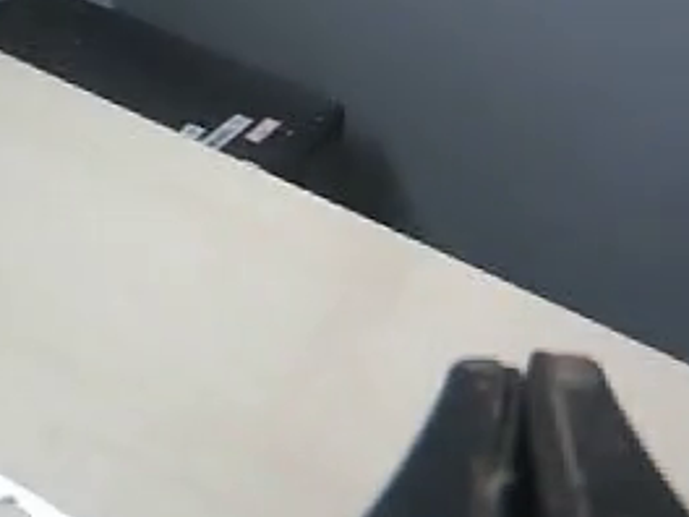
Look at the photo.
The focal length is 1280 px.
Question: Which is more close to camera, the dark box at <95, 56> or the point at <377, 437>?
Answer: the point at <377, 437>

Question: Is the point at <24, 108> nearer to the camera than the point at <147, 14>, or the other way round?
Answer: the point at <24, 108>

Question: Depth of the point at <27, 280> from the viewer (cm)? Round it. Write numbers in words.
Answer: seventy-three centimetres

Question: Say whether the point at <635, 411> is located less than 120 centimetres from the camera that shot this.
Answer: yes

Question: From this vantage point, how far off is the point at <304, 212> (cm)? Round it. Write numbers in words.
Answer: seventy-seven centimetres

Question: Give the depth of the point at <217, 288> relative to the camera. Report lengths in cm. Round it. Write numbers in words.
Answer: seventy-three centimetres

